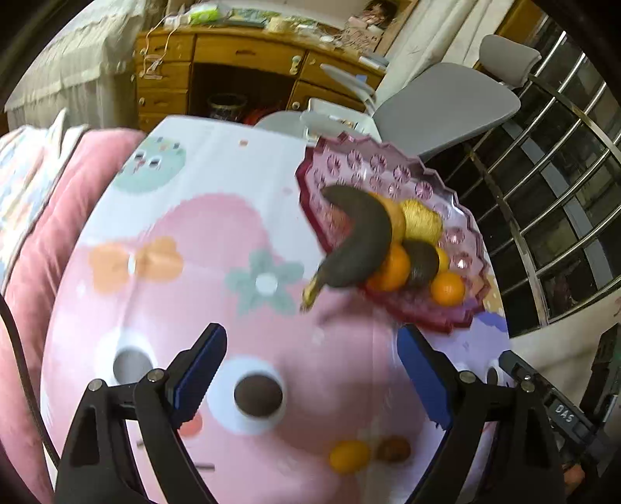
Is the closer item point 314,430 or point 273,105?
point 314,430

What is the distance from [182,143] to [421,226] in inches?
13.49

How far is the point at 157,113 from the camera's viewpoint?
2.856 ft

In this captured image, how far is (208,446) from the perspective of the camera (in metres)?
0.14

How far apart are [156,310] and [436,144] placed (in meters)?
0.58

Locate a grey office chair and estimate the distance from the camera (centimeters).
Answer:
[439, 105], 47.0 centimeters

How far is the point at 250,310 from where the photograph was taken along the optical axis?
208 mm

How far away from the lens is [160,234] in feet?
0.69

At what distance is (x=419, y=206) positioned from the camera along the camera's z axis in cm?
26.7

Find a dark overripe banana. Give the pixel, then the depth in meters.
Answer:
[361,244], 0.161 meters

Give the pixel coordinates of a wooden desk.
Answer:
(241, 70)

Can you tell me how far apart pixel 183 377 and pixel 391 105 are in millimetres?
889

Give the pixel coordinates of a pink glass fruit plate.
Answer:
(462,240)

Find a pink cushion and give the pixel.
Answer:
(43, 217)

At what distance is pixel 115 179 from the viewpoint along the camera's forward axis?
217 millimetres

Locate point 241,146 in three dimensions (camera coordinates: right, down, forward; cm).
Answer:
(-9.9, -17.0, 30.9)

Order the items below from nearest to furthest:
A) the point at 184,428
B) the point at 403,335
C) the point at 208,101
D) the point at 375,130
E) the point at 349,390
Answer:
the point at 403,335, the point at 184,428, the point at 349,390, the point at 375,130, the point at 208,101

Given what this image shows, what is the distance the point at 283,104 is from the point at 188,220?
133.3 centimetres

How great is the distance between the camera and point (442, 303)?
21.7 cm

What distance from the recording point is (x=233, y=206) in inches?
10.05

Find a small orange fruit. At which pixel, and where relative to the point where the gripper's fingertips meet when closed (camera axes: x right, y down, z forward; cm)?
(349, 456), offset (3.3, 12.3, 1.5)

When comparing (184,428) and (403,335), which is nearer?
(403,335)

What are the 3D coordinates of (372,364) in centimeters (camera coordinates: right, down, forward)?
(6.3, 10.2, 21.9)
